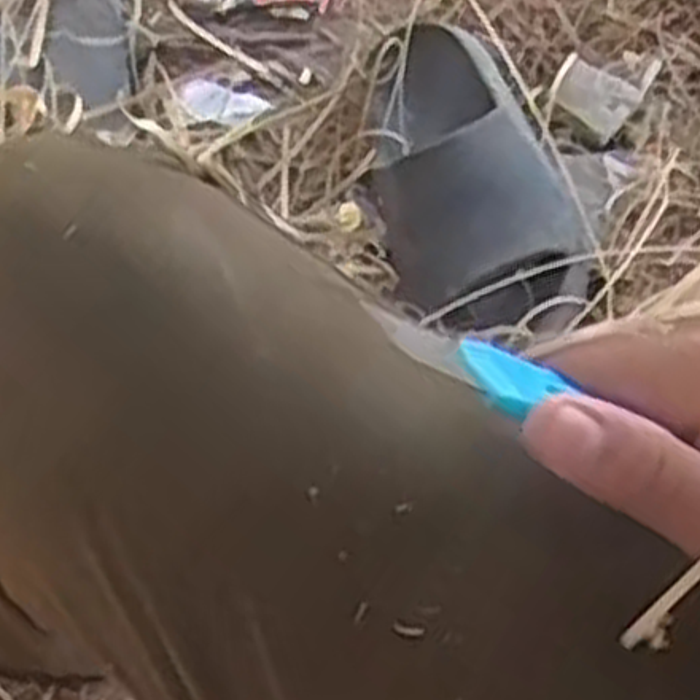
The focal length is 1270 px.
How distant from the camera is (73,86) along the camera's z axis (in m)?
0.906

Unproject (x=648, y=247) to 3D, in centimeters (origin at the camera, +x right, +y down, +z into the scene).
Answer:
(19.5, -6.7, 81.6)

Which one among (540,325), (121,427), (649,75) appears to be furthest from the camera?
(649,75)

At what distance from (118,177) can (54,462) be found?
79 millimetres

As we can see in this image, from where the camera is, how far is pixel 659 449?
0.990ft

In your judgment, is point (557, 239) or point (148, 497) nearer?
point (148, 497)

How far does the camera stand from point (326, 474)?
323 mm

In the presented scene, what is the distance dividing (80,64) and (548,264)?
0.372 m

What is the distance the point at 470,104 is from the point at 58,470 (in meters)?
0.570

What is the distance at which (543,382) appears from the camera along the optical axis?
31.5cm

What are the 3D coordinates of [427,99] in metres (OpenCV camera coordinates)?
(0.052, -0.169, 0.853)

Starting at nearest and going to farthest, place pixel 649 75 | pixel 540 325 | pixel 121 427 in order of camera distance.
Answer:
pixel 121 427
pixel 540 325
pixel 649 75

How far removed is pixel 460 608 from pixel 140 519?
85 millimetres

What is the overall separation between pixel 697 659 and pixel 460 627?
6.9 cm

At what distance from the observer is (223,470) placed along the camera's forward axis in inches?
12.73

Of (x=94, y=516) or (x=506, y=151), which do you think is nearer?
(x=94, y=516)

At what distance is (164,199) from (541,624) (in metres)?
0.150

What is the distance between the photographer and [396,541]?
1.064 ft

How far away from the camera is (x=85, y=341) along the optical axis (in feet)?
1.062

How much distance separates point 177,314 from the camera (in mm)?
327

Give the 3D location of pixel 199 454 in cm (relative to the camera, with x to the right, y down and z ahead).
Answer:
(-3.8, 2.6, 32.3)

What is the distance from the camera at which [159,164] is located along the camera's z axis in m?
0.363
